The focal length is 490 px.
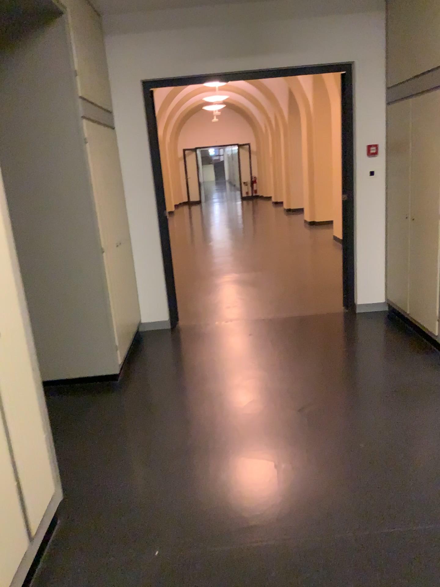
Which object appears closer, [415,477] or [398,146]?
[415,477]

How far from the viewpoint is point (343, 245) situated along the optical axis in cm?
462

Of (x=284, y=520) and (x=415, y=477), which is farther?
(x=415, y=477)

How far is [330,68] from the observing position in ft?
13.5

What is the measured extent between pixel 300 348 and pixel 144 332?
1.51m

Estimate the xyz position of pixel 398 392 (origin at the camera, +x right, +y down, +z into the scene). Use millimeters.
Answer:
(1128, 659, 3066)

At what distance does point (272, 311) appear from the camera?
484 cm

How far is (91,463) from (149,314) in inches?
84.8

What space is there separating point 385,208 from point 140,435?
9.14 ft

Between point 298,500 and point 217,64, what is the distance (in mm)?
3433

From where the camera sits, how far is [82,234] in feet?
10.7

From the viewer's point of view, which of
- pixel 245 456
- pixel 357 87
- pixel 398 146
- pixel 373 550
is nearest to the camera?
pixel 373 550

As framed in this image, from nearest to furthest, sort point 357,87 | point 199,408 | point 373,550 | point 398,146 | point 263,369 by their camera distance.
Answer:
1. point 373,550
2. point 199,408
3. point 263,369
4. point 398,146
5. point 357,87

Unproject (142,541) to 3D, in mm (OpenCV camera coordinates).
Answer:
(-317, 1047, 2014)

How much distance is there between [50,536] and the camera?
2.03 metres

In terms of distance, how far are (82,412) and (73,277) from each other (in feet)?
2.96

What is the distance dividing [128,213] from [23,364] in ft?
8.67

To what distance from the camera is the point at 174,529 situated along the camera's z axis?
6.77 ft

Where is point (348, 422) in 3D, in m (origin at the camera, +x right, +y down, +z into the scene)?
(0.73, 0.77, 2.78)

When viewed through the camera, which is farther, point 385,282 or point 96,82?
point 385,282

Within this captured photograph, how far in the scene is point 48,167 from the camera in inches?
126

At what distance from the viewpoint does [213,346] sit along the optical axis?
13.4 feet

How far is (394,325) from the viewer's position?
169 inches
